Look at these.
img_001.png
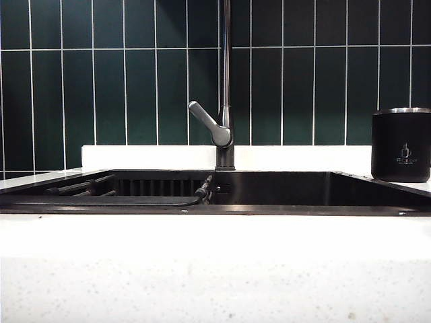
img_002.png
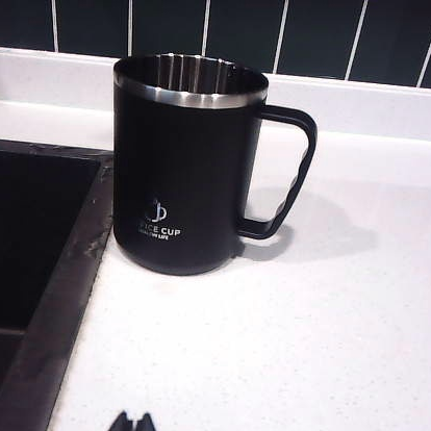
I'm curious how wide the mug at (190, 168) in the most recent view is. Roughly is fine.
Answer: Approximately 110 mm.
